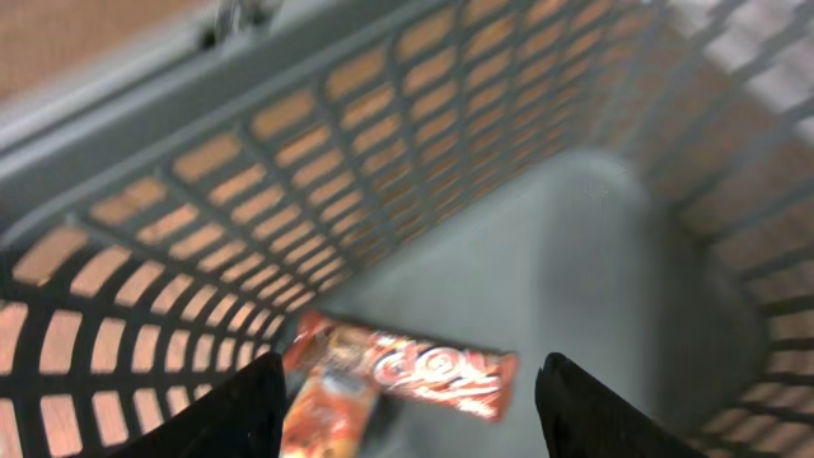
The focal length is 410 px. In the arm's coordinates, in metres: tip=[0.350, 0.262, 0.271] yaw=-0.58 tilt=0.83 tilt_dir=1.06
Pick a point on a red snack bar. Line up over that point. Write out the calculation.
Red snack bar: at (462, 379)
Going straight down, the gripper lands at: (429, 385)
Error right in the picture ≈ 0.024 m
Error up in the picture ≈ 0.004 m
Picture right, in the arm's axes = (cos(yaw), sin(yaw)) = (cos(-0.58), sin(-0.58)) = (0.836, -0.548)
Picture up, in the arm's axes = (-sin(yaw), cos(yaw)) = (0.548, 0.836)
Move = error right × picture right + error up × picture up = 0.024 × (0.836, -0.548) + 0.004 × (0.548, 0.836) = (0.022, -0.010) m
Target = tip + move = (0.350, 0.262) + (0.022, -0.010) = (0.372, 0.252) m
Distance to move = √(0.022² + (-0.010)²) = 0.024 m
Lined up before moving (within 0.02 m)? 0.024 ≥ 0.02, so no
